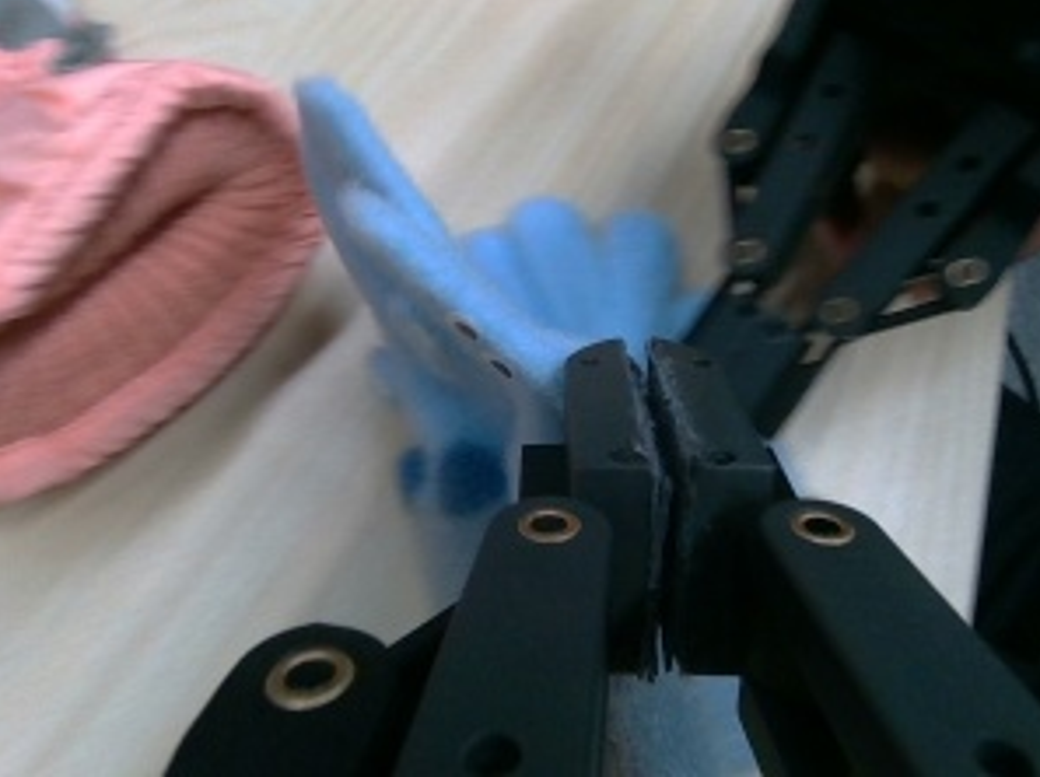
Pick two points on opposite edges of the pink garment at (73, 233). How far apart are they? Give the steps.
Actual size ≈ 7.4 cm
Edge pixels: (73, 75), (73, 477)
Apparent size = 477 - 75 = 402 px
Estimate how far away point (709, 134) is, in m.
0.236
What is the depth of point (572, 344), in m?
0.105
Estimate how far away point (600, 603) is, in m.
0.061
